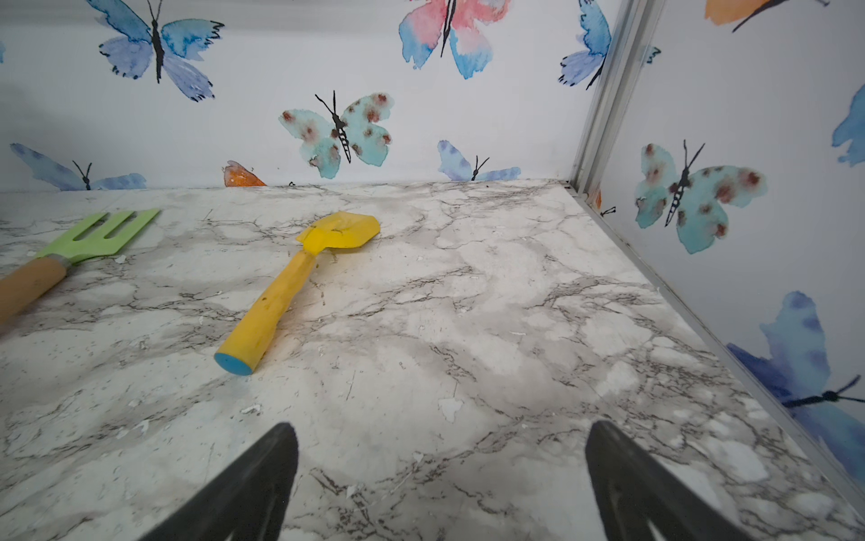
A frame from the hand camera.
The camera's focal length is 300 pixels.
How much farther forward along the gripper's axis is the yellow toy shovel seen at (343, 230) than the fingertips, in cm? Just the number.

21.5

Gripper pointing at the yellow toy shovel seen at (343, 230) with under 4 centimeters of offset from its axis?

No

